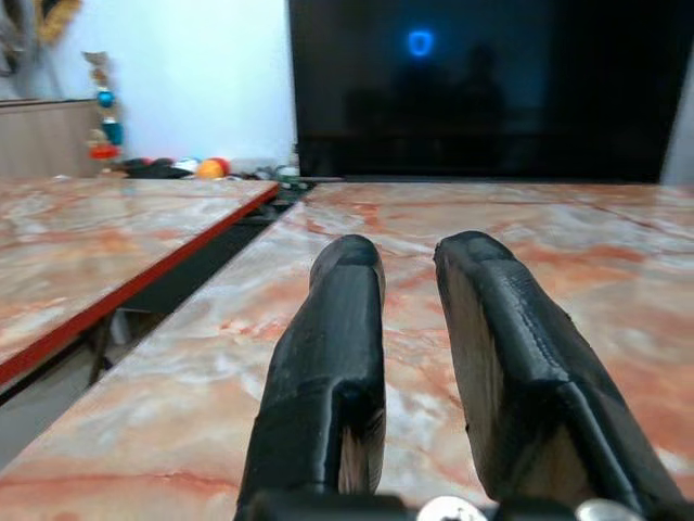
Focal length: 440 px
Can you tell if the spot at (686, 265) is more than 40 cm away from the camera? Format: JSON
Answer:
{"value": true}
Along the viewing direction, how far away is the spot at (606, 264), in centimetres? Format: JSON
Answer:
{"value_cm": 51.7}
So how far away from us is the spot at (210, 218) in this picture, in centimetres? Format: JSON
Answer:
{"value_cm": 79.7}
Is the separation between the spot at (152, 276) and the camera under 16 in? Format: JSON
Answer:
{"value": false}
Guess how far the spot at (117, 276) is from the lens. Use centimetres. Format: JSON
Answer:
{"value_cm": 53.3}
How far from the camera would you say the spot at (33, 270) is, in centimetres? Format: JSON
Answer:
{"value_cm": 53.7}
